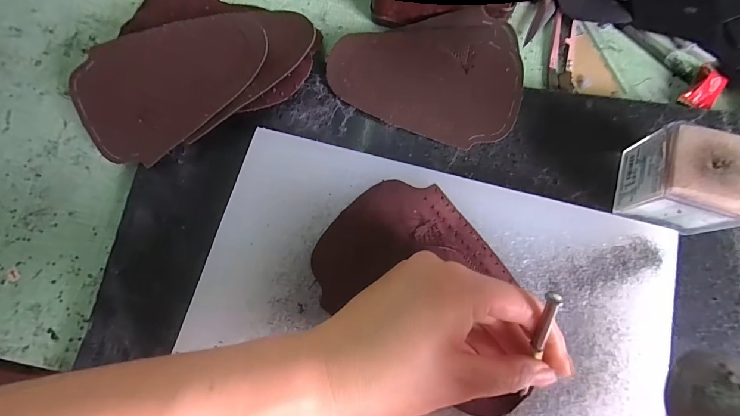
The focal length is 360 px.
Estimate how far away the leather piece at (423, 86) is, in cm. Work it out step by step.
Edges: (328, 84), (523, 76)
Actual size ≈ 16.2 cm
Size in the image = sqrt((523 - 328)^2 + (84 - 76)^2) = 195 px
Distance = focal length * actual size / size in the image = 360 * 16.2 / 195 = 29.9 cm
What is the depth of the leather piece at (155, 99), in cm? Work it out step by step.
Edges: (92, 141), (254, 20)
Actual size ≈ 16.1 cm
Size in the image = sqrt((254 - 92)^2 + (141 - 20)^2) = 202 px
Distance = focal length * actual size / size in the image = 360 * 16.1 / 202 = 28.7 cm
